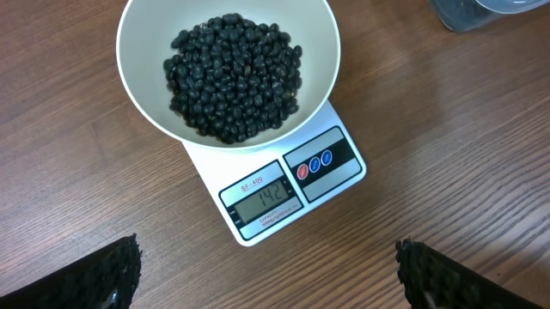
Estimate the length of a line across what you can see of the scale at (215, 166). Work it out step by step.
True size: about 15.2 cm
Edges: (212, 197), (342, 123)
Size in the image = sqrt((342 - 212)^2 + (197 - 123)^2) = 150 px
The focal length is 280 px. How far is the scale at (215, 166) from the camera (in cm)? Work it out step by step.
Depth = focal length * true size / size in the image = 280 * 15.2 / 150 = 28.4 cm
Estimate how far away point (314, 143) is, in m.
0.286
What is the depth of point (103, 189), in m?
0.284
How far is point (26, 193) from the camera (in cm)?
27.8
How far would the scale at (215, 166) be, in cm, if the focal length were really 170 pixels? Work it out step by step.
Depth = focal length * true size / size in the image = 170 * 15.2 / 150 = 17.2 cm
